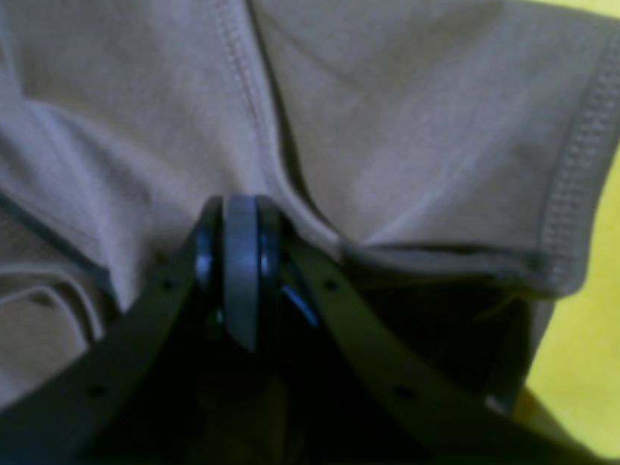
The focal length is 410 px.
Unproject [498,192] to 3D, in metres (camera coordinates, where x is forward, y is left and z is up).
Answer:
(0.113, -0.047, 0.010)

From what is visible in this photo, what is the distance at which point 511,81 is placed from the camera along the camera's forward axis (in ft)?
0.374

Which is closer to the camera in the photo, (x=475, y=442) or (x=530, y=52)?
(x=475, y=442)

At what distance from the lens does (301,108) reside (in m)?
0.119

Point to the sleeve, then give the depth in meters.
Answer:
(476, 142), 0.114 meters

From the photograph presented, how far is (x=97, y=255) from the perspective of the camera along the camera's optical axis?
4.74 inches

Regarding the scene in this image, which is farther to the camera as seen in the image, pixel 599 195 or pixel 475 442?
pixel 599 195

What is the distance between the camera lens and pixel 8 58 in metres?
0.115

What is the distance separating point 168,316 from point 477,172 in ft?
0.275

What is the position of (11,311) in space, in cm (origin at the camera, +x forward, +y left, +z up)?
(12.1, 9.8, -2.6)

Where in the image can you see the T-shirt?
(127, 82)

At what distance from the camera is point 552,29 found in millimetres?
114

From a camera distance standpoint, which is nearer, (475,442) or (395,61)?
(475,442)

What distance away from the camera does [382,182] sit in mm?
119

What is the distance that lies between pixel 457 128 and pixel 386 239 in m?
0.035

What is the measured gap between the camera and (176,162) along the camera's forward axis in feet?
0.389

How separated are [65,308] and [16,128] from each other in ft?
0.200

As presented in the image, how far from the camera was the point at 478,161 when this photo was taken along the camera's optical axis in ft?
0.366
